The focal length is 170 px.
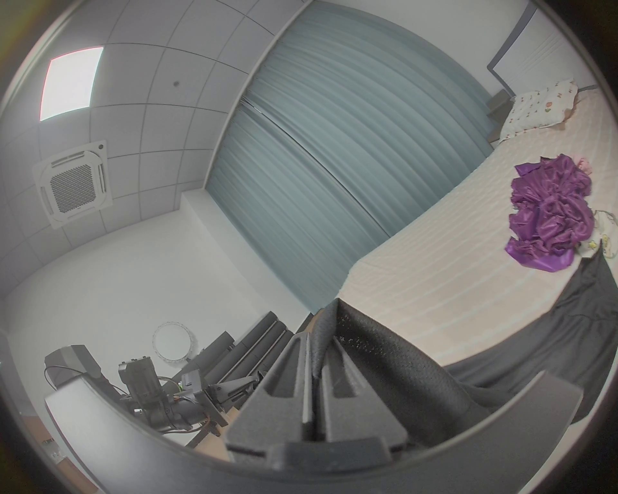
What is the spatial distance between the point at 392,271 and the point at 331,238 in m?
1.167

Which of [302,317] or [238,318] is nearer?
[238,318]

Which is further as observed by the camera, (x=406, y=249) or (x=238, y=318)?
(x=238, y=318)

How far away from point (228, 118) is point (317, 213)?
188.2 centimetres

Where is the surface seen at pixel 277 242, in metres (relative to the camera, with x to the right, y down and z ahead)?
(-0.433, -0.060, 2.313)

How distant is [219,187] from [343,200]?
206.0 centimetres

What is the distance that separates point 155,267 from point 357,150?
290.0cm

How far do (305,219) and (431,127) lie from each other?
1606mm

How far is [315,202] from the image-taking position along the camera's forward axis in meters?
1.825

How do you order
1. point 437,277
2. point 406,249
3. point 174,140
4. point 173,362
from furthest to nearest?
point 174,140 → point 173,362 → point 406,249 → point 437,277

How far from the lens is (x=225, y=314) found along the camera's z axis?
6.887ft

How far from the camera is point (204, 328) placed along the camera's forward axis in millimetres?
1821

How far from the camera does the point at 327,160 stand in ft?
5.168

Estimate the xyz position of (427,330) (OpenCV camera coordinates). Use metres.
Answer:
(0.297, 0.207, 0.335)

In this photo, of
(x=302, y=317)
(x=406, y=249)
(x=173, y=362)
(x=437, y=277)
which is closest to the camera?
(x=437, y=277)

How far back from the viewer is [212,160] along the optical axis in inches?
89.23

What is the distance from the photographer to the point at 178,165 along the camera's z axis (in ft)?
6.097

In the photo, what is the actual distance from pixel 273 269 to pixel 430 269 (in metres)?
2.298

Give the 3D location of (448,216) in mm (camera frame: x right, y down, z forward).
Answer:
(729, -161, 701)

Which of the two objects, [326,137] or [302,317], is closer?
[326,137]

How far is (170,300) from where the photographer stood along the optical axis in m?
1.736

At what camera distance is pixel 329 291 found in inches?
87.84

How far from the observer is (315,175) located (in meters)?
1.697
